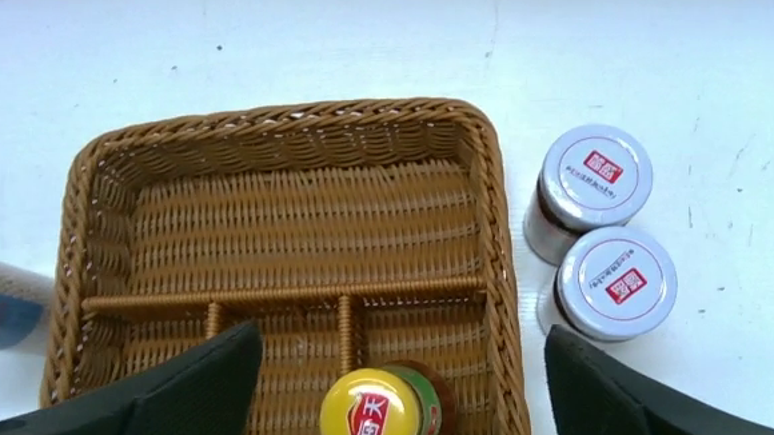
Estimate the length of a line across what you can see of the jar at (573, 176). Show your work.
Real size ≈ 5.6 cm
Endpoints: (554, 144), (604, 226)
Size in the image = √((604 − 554)² + (226 − 144)²) = 96 px
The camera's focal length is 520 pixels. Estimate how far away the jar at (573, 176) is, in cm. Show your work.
Depth = focal length × real size ÷ size in the image = 520 × 5.6 ÷ 96 = 30.3 cm
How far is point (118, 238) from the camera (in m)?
0.382
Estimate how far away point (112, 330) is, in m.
0.364
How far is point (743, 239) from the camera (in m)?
0.372
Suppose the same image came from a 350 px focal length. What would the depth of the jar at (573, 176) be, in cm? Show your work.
Depth = focal length × real size ÷ size in the image = 350 × 5.6 ÷ 96 = 20.4 cm
